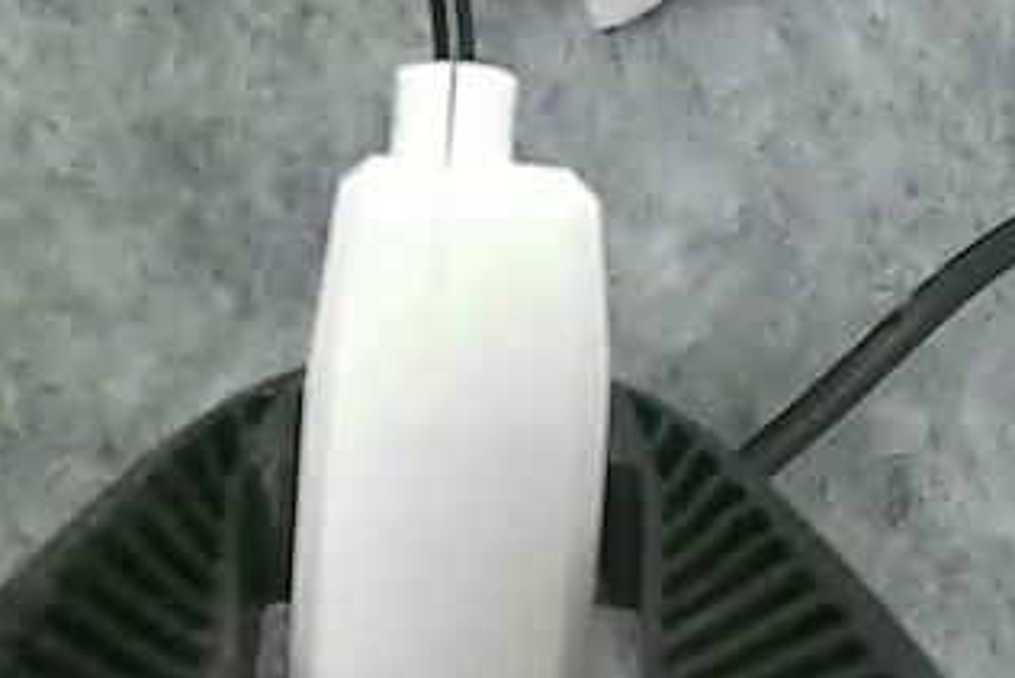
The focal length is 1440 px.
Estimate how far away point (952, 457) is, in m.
0.182
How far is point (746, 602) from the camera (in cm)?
10.0
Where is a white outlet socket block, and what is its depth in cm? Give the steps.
Location: (448, 547)
Edges: (299, 458), (603, 480)
Apparent size = √((603 - 299)² + (480 - 458)²) = 305 px
True size ≈ 2.4 cm
Distance from the camera = focal length × true size / apparent size = 1440 × 2.4 / 305 = 11.3 cm
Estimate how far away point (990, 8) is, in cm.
20.5
